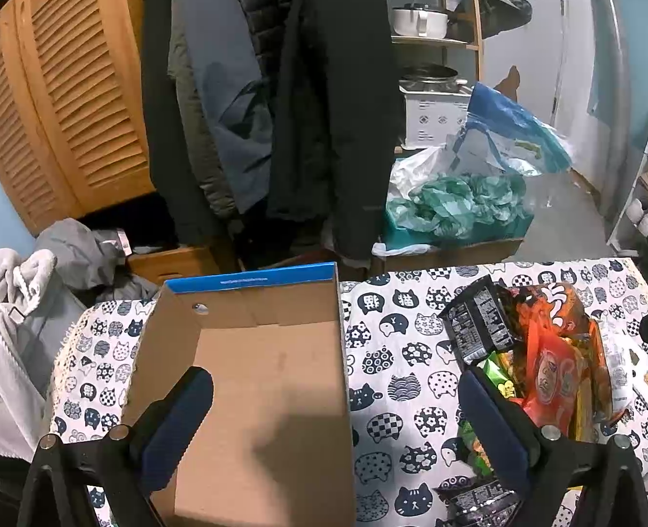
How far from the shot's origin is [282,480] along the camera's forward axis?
26.4cm

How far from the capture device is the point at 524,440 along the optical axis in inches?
2.17

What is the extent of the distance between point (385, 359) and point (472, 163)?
46.3 centimetres

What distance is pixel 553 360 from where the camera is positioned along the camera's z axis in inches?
9.72

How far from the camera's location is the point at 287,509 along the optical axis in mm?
238

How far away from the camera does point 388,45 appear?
0.390m

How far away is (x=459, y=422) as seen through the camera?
0.285 m

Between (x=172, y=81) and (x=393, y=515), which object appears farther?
(x=172, y=81)

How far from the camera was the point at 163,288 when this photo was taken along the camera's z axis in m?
0.344

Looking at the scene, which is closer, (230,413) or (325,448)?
(325,448)

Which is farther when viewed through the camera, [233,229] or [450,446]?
[233,229]

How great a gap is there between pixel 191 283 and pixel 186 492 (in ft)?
0.882

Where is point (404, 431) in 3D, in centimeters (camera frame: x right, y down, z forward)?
(8.8, 18.3, 27.9)

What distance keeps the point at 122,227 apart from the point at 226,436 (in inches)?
34.23

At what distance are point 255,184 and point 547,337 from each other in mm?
595

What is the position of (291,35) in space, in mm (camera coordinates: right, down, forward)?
(-64, -428, 434)

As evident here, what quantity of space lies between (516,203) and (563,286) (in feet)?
0.829

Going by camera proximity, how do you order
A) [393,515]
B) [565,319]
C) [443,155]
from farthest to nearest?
[443,155]
[565,319]
[393,515]

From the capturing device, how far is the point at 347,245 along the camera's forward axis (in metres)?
0.546

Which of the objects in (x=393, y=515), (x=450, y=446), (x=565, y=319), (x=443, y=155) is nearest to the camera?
(x=393, y=515)

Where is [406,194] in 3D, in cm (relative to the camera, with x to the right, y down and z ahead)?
(17.2, -14.8, 60.2)

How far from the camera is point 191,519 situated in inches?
8.91

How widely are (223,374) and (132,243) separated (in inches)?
29.80
